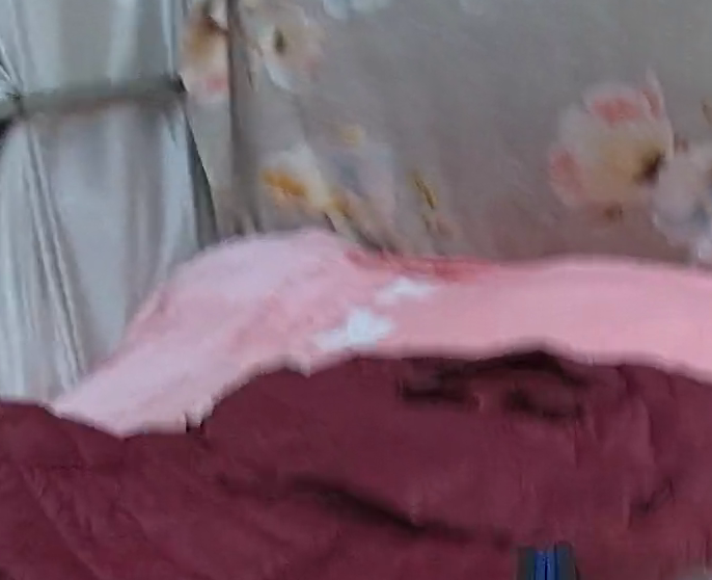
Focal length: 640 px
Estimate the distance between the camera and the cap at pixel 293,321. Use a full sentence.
The camera can't see the cap from here.
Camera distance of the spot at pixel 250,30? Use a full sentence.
Looking through the camera, the spot at pixel 250,30 is about 107.4 cm away.
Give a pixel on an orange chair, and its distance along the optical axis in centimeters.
I can't spot any orange chair.
